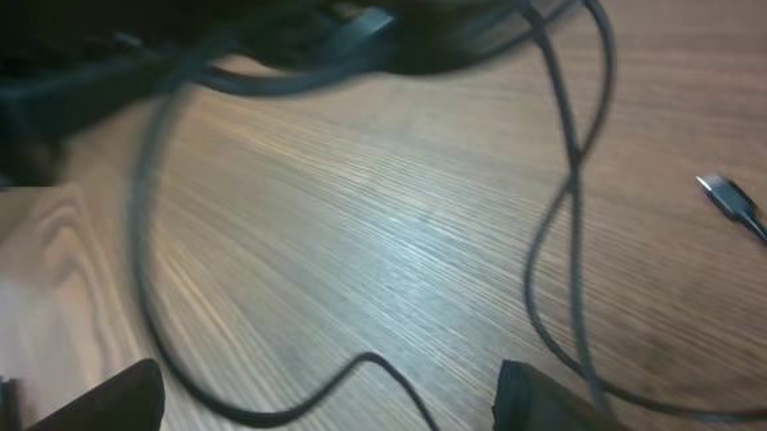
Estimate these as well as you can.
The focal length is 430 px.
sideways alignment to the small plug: Right: 17.3 cm
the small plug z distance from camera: 19.2 cm
